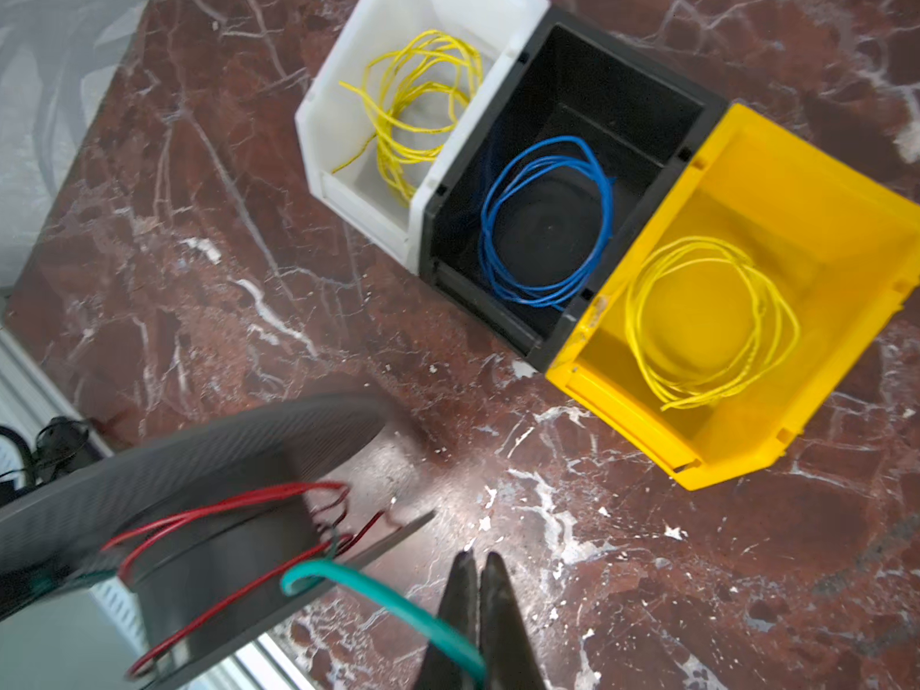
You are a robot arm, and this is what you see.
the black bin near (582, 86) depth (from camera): 272 mm
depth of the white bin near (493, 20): 269 mm
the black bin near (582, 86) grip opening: 118 mm
